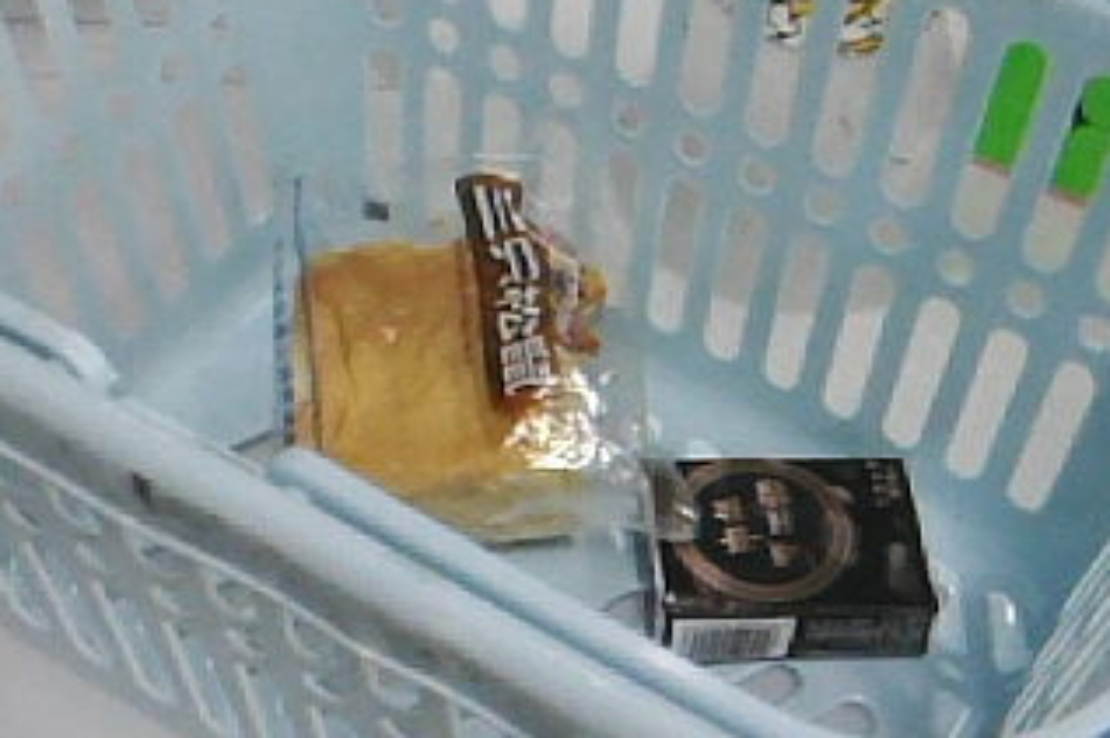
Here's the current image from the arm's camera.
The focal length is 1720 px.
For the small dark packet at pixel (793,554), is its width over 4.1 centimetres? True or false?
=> true
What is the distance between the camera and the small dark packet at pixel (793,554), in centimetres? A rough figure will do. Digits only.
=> 44
